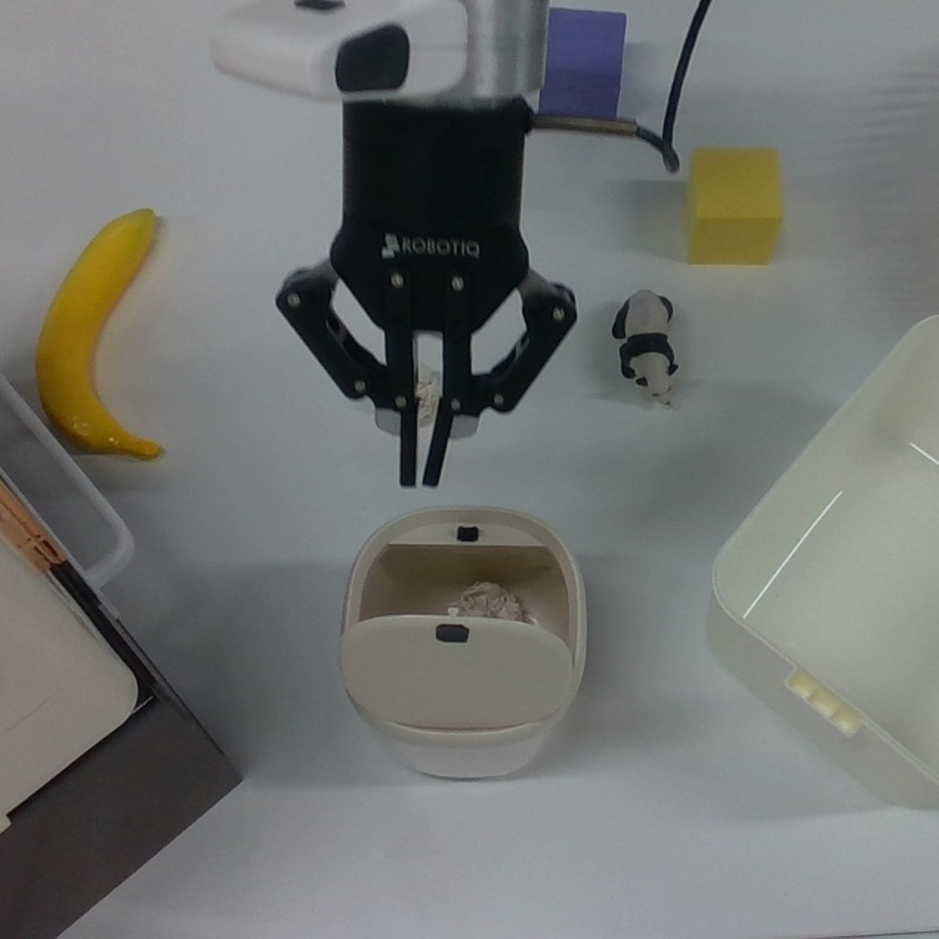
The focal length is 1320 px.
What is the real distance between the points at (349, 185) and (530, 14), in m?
0.100
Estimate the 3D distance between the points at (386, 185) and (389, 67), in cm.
5.6
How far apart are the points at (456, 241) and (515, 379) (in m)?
0.066
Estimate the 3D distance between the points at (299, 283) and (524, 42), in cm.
14.3
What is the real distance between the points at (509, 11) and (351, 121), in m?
0.078
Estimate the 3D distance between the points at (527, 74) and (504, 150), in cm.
3.1
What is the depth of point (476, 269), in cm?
55.4
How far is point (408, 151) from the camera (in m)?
0.510
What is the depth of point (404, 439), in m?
0.583
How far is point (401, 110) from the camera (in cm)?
54.4
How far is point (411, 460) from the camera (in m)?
0.590
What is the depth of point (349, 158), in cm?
52.8
